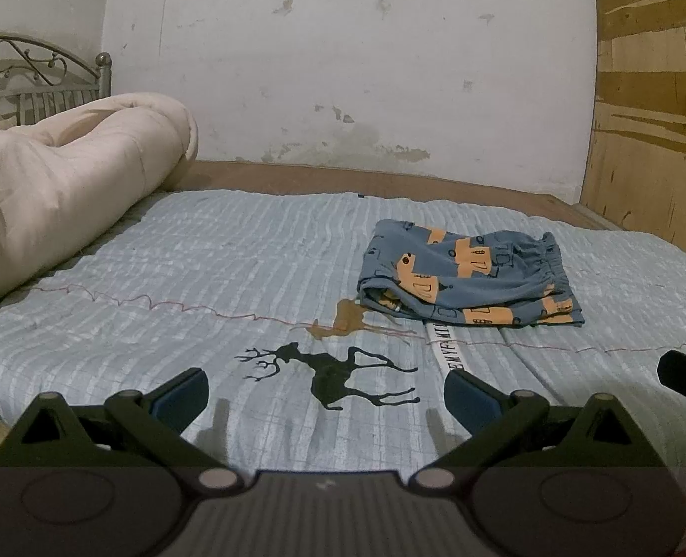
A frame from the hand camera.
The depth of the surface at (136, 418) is 76 mm.
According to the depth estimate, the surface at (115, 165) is 468 mm from the camera.
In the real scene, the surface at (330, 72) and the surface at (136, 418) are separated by 1550 mm, point to point.
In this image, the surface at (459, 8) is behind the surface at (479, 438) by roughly 1099 mm.
